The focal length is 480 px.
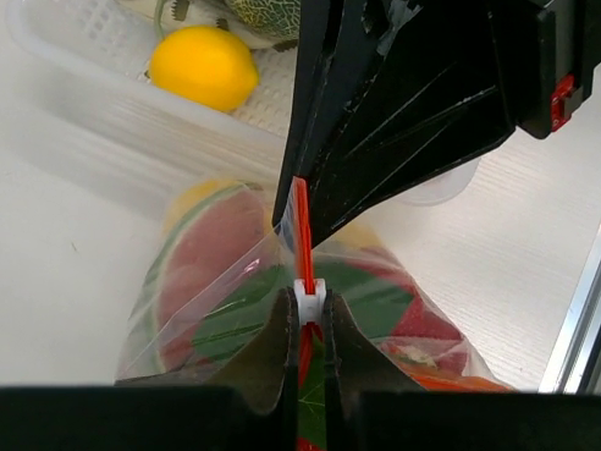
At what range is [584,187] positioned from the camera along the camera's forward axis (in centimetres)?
39.1

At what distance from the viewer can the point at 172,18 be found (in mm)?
405

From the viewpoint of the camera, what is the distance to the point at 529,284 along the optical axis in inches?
14.68

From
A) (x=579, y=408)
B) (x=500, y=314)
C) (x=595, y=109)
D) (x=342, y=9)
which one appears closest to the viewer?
(x=579, y=408)

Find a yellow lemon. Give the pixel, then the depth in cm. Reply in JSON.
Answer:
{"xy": [203, 66], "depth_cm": 37.3}

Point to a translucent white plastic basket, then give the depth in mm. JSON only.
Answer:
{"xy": [78, 93], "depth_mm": 449}

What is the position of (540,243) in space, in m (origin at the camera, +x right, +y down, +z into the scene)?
(0.198, 0.015, 0.381)

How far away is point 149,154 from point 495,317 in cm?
32.3

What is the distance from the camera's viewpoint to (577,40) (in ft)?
0.392

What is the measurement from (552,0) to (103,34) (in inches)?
16.03

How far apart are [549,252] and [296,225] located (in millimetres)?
305

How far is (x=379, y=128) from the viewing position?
0.454 feet

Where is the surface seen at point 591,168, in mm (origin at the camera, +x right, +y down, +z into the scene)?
(249, -49, 395)

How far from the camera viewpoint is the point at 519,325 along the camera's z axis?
14.38 inches

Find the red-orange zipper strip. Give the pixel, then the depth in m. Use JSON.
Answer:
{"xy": [302, 221], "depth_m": 0.150}

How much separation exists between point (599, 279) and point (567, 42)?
0.319 m

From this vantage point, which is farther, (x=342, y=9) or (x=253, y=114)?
(x=253, y=114)

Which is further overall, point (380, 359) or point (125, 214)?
point (125, 214)

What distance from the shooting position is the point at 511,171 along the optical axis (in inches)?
15.71

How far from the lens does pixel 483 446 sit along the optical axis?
0.106ft
